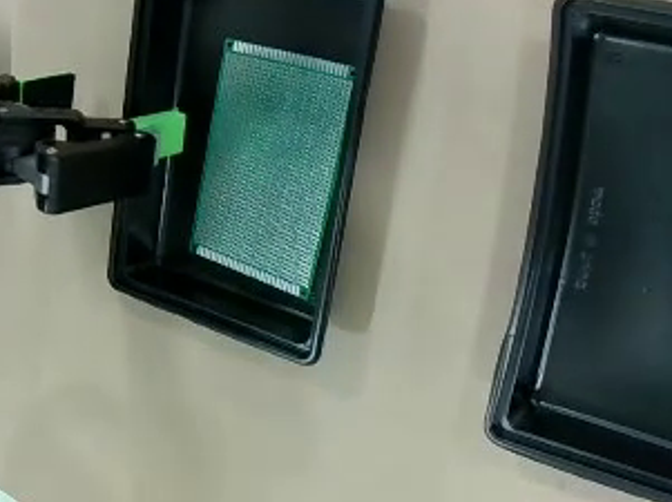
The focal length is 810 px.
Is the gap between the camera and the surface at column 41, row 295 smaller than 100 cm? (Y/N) Y
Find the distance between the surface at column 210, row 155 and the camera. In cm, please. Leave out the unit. 42.4
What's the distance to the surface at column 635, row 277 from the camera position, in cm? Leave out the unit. 32.7
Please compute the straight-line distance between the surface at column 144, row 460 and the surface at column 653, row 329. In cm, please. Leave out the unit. 32.1
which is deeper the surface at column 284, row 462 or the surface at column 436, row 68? surface at column 284, row 462
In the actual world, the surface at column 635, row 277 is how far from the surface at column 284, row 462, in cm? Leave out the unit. 21.6
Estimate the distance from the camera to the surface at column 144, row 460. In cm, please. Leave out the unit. 48.7
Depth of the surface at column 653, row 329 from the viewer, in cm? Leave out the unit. 32.5
